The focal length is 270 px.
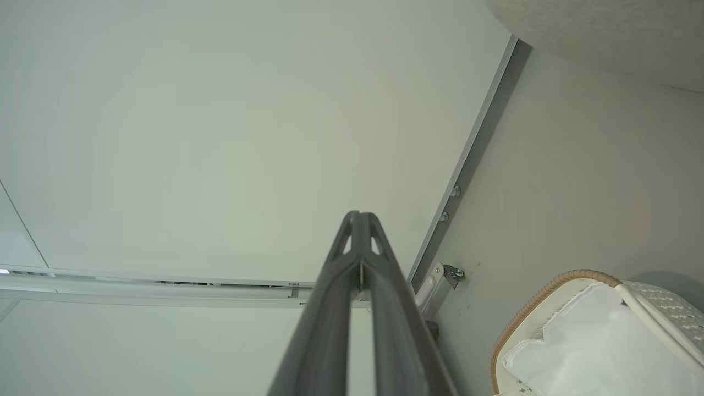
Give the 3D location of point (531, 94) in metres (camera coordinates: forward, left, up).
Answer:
(0.598, -0.409, 0.233)

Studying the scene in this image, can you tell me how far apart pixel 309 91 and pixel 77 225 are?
0.73 m

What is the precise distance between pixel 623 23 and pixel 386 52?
0.45 m

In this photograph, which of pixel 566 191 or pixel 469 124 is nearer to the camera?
pixel 566 191

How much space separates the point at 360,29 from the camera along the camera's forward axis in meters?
0.54

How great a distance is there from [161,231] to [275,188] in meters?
0.35

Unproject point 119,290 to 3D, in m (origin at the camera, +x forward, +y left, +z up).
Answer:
(0.757, 0.675, -0.273)

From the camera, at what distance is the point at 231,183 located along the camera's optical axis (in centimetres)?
69.5

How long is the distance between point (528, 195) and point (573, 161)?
0.12 m

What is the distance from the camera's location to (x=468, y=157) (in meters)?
0.81

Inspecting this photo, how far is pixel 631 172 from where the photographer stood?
39.2 cm

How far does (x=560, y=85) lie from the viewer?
1.731 feet

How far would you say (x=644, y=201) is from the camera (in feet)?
1.22

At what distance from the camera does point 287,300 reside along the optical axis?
2.660 ft

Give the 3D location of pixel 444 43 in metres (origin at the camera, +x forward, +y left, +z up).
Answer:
(0.567, -0.199, 0.328)

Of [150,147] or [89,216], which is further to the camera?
[89,216]

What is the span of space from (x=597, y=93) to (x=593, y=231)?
24.2cm

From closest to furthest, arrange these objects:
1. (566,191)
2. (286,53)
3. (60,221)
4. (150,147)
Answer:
(566,191) < (286,53) < (150,147) < (60,221)

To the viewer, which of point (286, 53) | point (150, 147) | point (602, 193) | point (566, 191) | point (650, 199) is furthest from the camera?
point (150, 147)

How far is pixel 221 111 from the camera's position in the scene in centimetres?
59.9

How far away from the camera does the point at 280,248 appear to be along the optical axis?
0.83 metres

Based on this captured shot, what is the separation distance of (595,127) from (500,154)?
0.763ft

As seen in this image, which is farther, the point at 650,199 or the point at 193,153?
the point at 193,153
